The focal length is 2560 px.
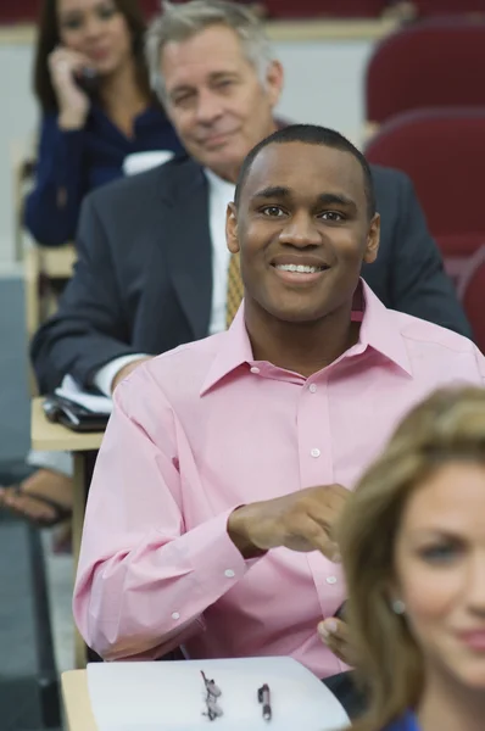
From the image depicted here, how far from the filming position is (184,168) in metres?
4.74

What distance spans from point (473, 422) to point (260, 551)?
1.14 m

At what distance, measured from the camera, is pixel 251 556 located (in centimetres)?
275

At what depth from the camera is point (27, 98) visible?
10138 millimetres

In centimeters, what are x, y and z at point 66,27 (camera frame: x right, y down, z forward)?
(-51, -98, 742)

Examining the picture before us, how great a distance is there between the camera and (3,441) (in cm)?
705

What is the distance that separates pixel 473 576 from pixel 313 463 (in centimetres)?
133

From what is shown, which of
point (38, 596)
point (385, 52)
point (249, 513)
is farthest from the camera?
point (385, 52)

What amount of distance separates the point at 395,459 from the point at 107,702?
32.6 inches

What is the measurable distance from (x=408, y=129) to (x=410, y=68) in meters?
1.36

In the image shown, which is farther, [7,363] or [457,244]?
[7,363]

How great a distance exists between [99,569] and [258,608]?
0.21 meters

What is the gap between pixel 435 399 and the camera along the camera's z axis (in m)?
1.68

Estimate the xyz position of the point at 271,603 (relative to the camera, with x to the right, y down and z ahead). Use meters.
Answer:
(0.03, 0.27, 2.93)

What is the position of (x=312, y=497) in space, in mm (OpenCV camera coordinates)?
(68, 128, 2476)

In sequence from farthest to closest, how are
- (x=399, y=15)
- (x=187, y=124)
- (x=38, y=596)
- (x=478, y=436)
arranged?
(x=399, y=15) → (x=38, y=596) → (x=187, y=124) → (x=478, y=436)

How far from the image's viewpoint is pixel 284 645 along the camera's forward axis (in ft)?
9.71

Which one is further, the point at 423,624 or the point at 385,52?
the point at 385,52

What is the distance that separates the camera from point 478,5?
1025 centimetres

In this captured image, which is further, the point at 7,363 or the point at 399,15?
the point at 399,15

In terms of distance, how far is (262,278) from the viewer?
3042 millimetres

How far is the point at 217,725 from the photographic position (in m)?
2.38

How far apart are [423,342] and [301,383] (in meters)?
0.18
